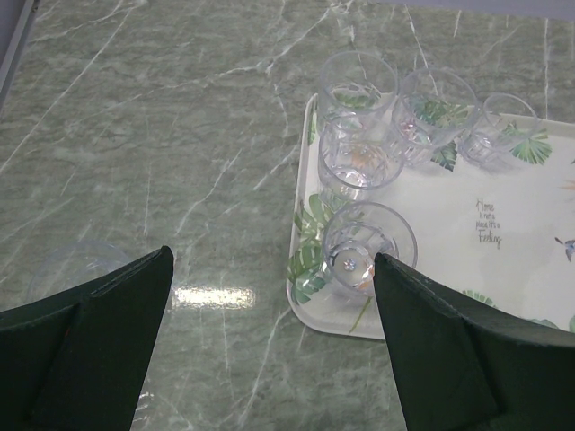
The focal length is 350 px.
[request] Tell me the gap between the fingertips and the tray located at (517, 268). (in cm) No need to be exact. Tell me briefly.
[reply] 38 centimeters.
